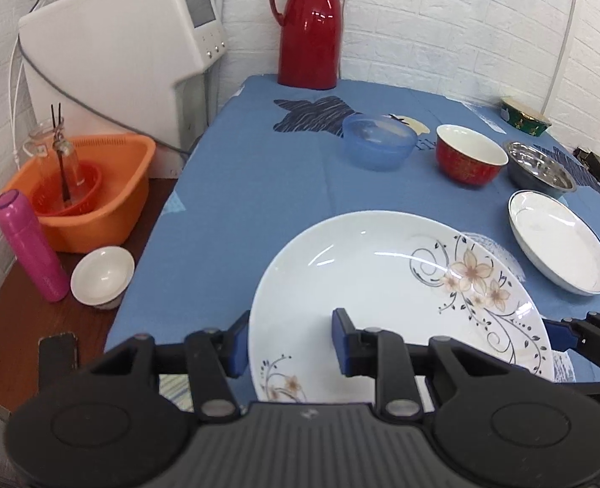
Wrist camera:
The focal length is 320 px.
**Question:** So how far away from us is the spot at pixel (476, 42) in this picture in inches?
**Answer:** 24.0 in.

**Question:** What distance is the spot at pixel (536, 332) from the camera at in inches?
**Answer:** 5.8 in, roughly.

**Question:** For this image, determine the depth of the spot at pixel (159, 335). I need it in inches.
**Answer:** Roughly 8.2 in from the viewpoint.

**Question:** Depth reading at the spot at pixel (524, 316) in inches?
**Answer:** About 6.2 in.

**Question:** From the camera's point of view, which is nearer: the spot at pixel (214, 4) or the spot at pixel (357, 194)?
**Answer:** The nearer one is the spot at pixel (357, 194).

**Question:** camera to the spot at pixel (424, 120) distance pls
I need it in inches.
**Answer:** Its depth is about 21.7 in.

